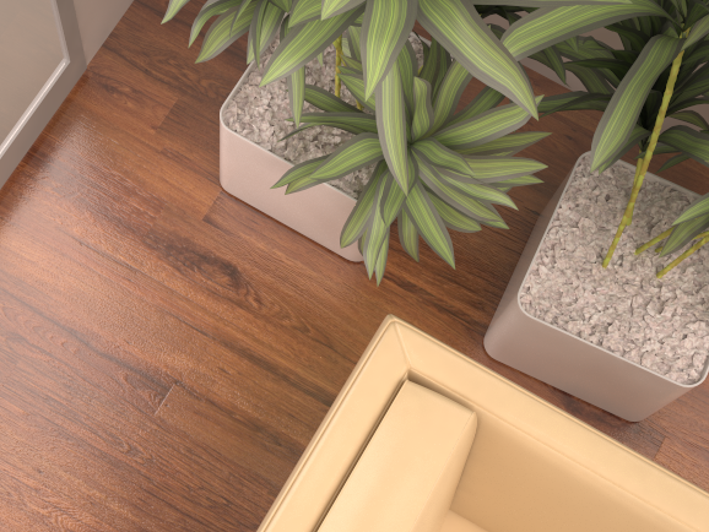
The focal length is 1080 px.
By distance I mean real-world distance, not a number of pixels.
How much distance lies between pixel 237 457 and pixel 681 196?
3.73 ft

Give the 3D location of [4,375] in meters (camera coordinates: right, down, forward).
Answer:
(-0.81, 0.25, 2.46)

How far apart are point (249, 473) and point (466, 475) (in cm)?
69

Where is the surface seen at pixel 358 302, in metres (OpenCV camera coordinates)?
(0.01, 0.09, 2.63)

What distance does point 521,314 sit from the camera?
235 cm

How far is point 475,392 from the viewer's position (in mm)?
1739

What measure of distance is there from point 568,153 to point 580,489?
1.27 m

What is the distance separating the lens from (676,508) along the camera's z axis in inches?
67.2

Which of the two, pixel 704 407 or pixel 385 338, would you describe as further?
pixel 704 407

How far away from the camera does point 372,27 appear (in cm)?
137

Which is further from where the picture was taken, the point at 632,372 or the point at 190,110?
the point at 190,110

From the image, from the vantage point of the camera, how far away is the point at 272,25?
6.04 ft

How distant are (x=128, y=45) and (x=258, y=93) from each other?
524mm

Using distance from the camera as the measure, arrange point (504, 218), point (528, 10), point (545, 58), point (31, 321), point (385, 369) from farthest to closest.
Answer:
1. point (504, 218)
2. point (31, 321)
3. point (545, 58)
4. point (528, 10)
5. point (385, 369)

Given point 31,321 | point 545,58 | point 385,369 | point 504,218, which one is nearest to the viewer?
point 385,369

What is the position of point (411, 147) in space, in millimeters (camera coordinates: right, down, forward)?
(106, -222, 2150)

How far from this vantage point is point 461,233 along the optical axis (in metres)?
2.73

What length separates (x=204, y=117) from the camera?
2.77 metres

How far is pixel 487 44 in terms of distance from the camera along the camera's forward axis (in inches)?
56.9

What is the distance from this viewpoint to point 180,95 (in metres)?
2.78

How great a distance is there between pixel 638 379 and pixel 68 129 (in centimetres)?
148

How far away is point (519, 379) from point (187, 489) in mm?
828

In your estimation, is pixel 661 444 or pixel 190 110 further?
pixel 190 110
